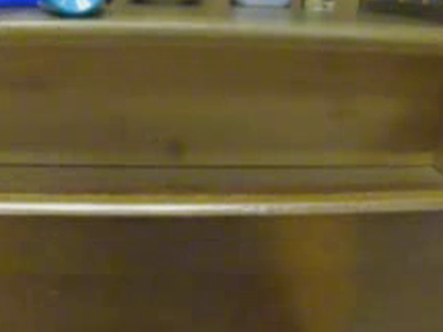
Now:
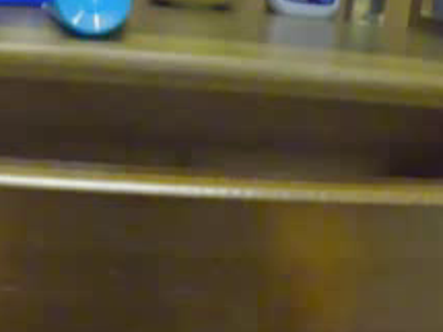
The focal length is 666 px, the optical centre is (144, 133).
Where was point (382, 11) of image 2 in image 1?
out of view
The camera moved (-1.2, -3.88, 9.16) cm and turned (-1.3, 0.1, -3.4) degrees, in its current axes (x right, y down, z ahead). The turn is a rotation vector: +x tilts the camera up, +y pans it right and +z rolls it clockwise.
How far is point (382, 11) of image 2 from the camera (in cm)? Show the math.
In image 1: out of view, so can't triangulate
Depth: about 55.8 cm
